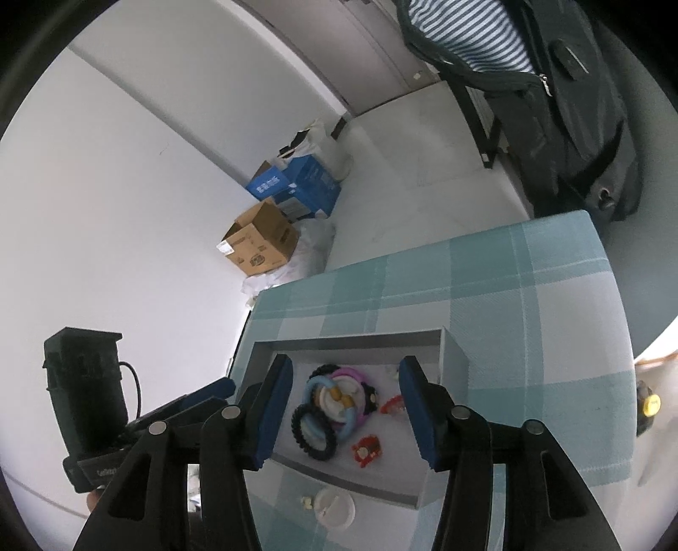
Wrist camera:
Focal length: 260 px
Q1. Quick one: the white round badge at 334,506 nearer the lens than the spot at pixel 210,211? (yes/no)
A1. Yes

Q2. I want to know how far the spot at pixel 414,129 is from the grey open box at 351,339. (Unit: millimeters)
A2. 1514

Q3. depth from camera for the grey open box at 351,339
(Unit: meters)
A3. 0.171

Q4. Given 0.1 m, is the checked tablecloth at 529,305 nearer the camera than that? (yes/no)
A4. No

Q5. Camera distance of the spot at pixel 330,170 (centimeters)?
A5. 129.4

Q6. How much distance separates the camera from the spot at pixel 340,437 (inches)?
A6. 7.3

